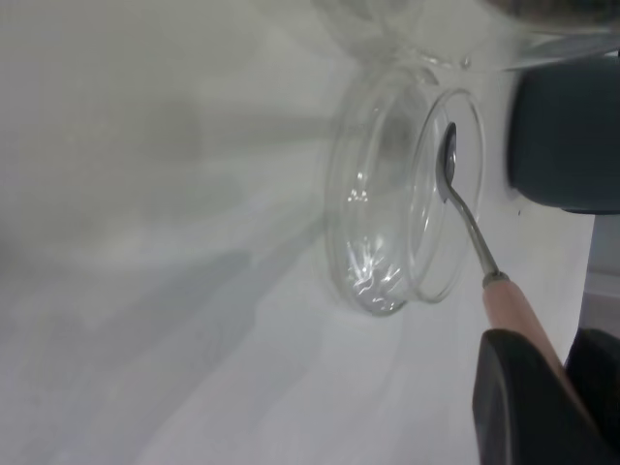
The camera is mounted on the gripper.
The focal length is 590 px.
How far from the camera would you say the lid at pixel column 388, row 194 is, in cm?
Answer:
I'd estimate 22.6 cm.
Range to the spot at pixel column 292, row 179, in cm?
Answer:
Its depth is about 16.9 cm.
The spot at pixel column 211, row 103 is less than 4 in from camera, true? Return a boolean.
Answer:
false
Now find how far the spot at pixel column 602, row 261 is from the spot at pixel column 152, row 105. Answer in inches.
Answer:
Roughly 61.0 in in a straight line.
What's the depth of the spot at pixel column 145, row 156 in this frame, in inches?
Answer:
4.8 in or so.
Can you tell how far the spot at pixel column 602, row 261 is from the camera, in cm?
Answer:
It's roughly 148.2 cm from the lens.
